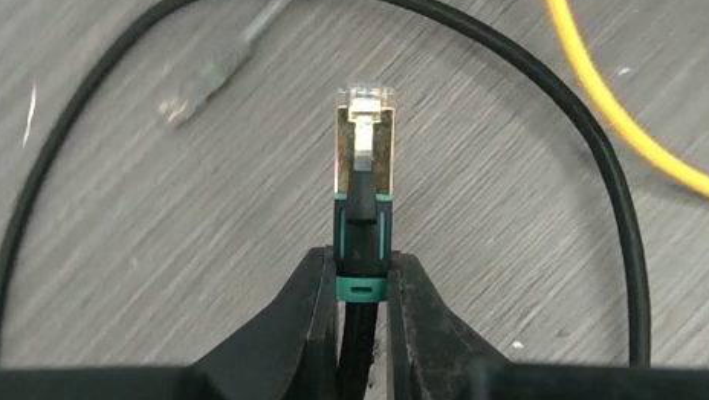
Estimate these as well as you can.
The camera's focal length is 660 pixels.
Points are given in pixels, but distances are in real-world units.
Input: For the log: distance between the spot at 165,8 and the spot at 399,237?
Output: Around 134 mm
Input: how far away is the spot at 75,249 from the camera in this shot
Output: Around 261 mm
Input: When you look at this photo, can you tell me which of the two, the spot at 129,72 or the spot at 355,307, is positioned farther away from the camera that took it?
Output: The spot at 129,72
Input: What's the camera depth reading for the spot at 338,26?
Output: Around 256 mm
